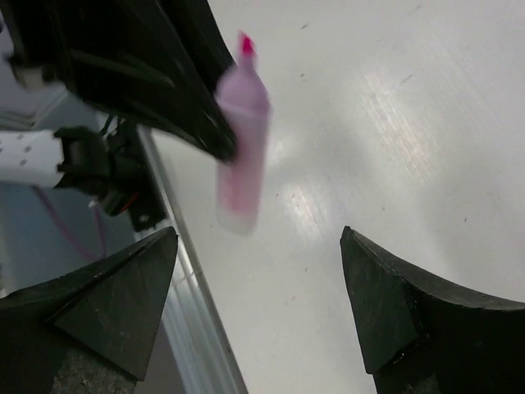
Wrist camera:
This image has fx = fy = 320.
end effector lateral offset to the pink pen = 0.5 centimeters left
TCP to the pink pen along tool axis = 2.5 centimeters
